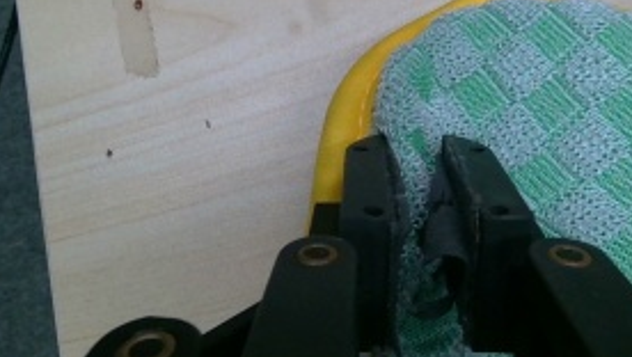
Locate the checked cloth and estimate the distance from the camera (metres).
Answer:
(621, 143), 0.093 metres

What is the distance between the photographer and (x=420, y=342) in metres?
0.09

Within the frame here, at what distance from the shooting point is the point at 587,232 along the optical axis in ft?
0.30

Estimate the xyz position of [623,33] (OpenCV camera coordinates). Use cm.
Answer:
(6.7, -3.2, 9.9)

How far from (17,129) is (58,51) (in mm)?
842

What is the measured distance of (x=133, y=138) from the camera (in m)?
0.14

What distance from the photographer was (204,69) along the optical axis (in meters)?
0.14

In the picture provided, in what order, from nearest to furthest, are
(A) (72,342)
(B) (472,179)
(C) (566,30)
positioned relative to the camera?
(B) (472,179) < (C) (566,30) < (A) (72,342)

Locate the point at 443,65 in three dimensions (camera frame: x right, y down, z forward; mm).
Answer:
(29, -26, 109)

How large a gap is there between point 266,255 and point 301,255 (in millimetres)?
63

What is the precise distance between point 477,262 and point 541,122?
4.0cm

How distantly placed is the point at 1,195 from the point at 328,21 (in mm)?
876

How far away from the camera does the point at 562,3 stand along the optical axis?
0.11 m

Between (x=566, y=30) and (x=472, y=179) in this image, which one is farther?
(x=566, y=30)

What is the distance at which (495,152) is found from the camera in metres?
0.10

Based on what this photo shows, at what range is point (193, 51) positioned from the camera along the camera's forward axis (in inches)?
5.71

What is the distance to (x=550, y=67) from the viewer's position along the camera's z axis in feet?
0.33

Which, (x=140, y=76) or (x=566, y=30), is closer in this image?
(x=566, y=30)
